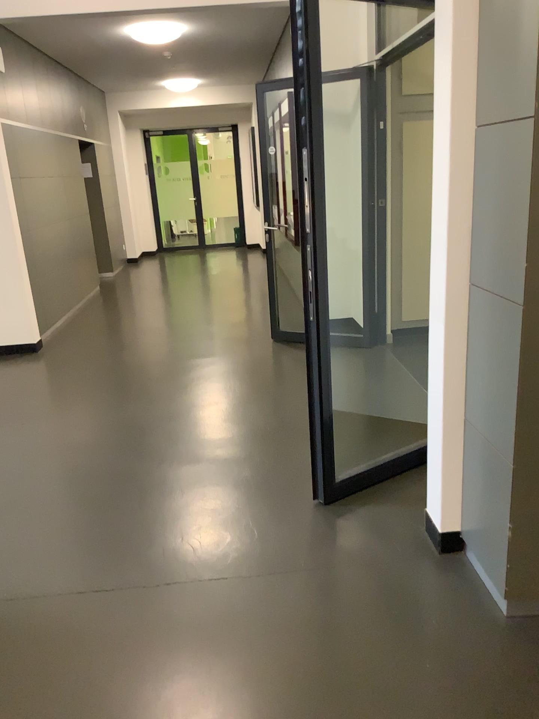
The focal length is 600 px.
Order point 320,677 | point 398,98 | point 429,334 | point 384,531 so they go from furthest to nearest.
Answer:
point 398,98, point 384,531, point 429,334, point 320,677

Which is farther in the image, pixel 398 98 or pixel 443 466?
pixel 398 98

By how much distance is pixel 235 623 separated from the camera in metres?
2.09

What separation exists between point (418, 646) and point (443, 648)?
79 millimetres

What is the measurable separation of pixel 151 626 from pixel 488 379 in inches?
56.7

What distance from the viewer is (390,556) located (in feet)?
7.86

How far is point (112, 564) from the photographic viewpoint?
2463 millimetres

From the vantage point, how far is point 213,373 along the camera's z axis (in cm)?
478

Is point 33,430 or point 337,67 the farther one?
point 33,430

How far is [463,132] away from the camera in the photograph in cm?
191

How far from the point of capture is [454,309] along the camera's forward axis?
6.82ft

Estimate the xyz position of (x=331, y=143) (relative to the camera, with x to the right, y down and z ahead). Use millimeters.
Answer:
(487, -1610, 4617)

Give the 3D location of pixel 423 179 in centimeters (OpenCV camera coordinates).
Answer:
(77, -85, 294)

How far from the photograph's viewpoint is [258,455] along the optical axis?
3.36 metres

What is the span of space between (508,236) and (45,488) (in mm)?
2550

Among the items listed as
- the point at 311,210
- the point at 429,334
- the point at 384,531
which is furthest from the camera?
the point at 384,531

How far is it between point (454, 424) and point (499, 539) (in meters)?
0.43

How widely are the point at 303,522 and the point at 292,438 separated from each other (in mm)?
935

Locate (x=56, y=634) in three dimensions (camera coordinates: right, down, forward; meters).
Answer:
(-0.74, 0.99, 2.09)

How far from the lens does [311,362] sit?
258 centimetres

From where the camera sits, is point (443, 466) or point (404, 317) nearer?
point (443, 466)

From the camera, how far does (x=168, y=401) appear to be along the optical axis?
4238mm

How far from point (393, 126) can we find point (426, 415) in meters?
1.56
